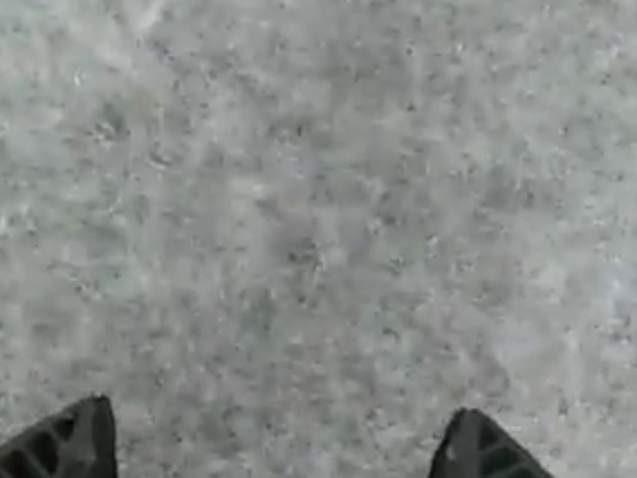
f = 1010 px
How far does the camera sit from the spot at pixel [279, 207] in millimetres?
154 mm
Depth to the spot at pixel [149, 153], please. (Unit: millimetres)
151 mm
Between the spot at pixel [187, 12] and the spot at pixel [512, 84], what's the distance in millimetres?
53 mm
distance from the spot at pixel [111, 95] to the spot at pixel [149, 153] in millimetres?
11 mm
